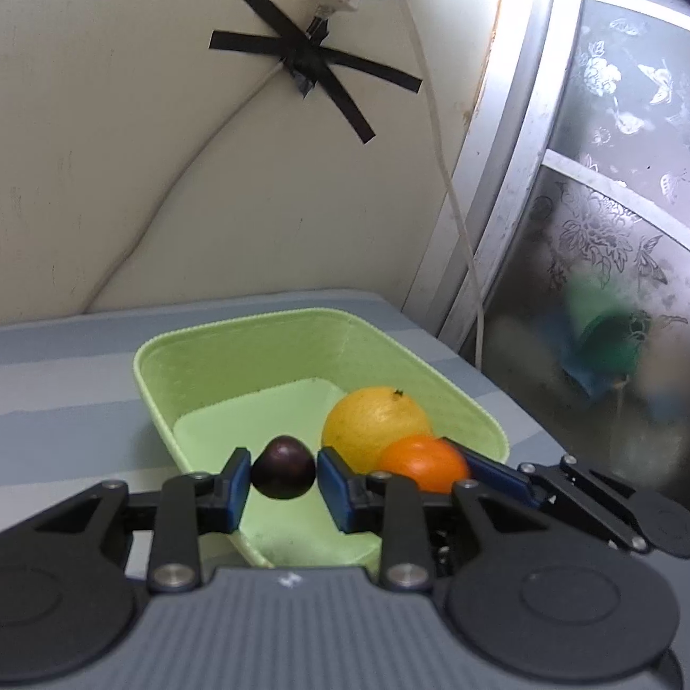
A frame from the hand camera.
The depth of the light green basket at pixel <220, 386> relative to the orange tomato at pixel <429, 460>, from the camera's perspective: farther.
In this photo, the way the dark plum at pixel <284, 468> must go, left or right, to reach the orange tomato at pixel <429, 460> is right.
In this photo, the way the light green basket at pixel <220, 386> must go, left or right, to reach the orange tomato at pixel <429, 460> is right.
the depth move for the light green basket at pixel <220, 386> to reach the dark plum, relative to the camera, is closer
